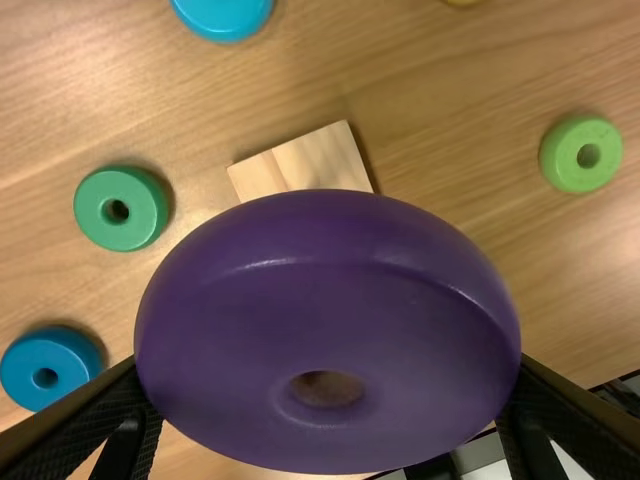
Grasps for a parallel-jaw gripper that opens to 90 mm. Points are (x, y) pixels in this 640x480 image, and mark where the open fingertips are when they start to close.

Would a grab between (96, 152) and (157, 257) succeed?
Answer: Yes

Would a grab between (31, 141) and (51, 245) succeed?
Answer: No

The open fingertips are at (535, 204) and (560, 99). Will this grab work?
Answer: No

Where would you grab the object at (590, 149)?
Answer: [[560, 205], [583, 101]]

